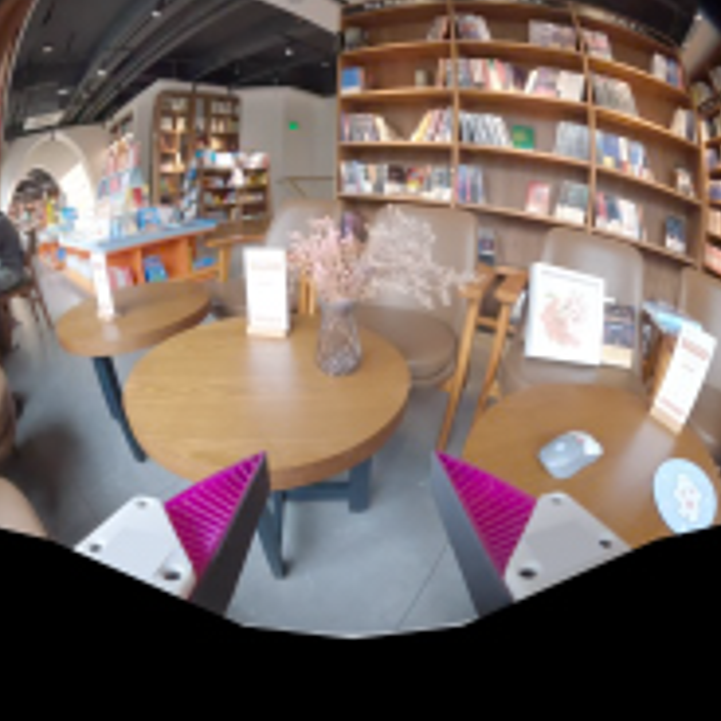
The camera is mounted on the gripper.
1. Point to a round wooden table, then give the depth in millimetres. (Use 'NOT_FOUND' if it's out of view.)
(x=260, y=401), 591 mm
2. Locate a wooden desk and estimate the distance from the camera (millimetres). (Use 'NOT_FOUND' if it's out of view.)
(x=621, y=413), 552 mm
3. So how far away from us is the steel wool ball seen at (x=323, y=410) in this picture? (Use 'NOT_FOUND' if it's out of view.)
NOT_FOUND
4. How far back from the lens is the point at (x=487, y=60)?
It's about 1324 mm away.
